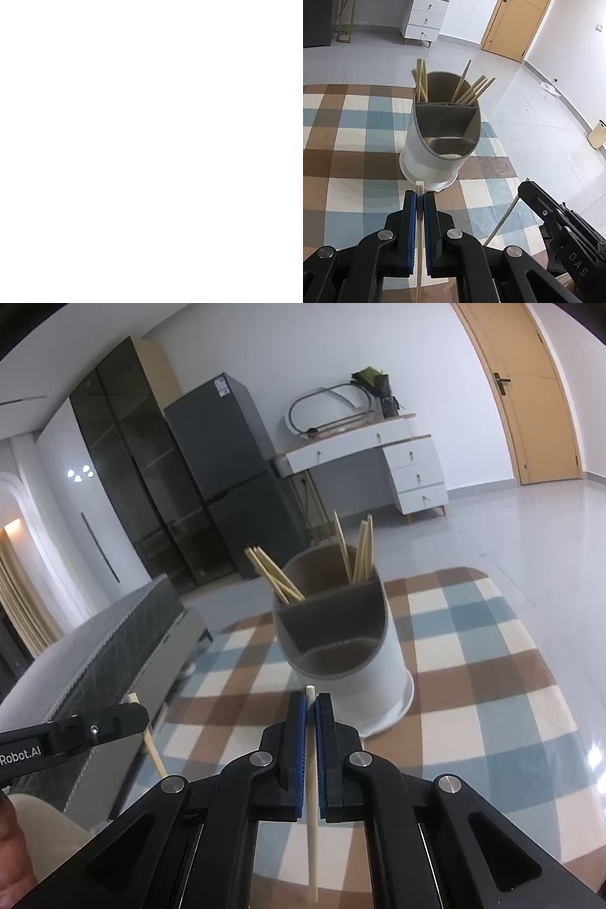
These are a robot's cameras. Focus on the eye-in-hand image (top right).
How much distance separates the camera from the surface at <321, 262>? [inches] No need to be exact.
Roughly 2 in
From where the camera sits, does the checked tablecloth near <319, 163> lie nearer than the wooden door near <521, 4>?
Yes
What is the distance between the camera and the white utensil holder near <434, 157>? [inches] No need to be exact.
Roughly 10 in
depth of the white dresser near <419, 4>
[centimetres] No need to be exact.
Roughly 133 cm
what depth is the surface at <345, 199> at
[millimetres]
Roughly 271 mm
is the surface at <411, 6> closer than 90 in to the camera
Yes
